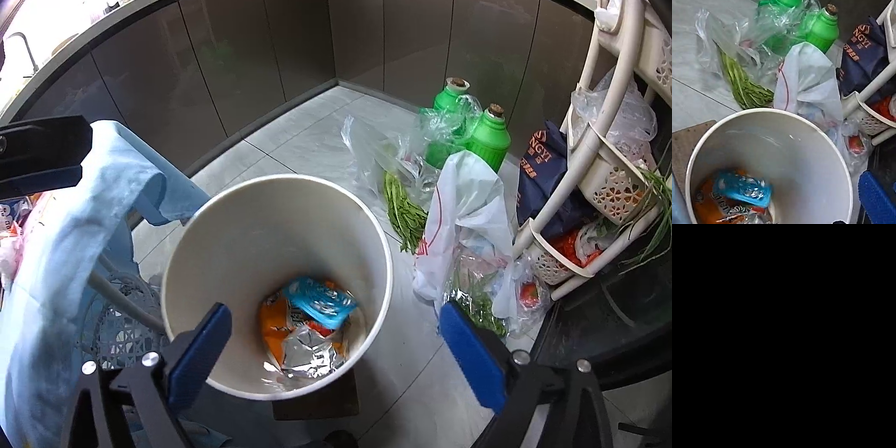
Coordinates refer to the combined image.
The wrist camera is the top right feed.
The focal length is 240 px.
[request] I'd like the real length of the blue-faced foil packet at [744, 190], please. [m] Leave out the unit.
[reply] 0.104
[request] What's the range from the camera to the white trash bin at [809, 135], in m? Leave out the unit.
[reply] 0.310
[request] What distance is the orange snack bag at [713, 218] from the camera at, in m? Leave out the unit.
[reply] 0.384
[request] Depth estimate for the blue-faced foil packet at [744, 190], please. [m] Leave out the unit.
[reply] 0.406
